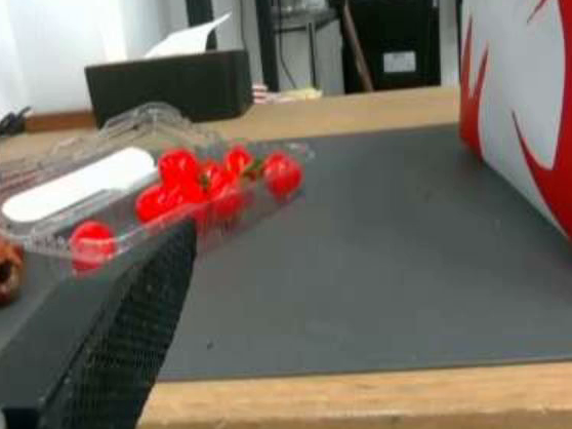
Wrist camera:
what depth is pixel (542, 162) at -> 29.6 cm.
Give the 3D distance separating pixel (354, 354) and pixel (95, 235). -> 20.1 cm.
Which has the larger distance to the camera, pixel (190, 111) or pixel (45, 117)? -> Pixel (45, 117).
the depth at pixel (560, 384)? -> 19.8 cm.
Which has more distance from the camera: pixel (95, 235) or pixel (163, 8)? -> Pixel (163, 8).
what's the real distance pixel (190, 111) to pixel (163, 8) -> 29.3 cm.
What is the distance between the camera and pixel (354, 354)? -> 24.3 cm.
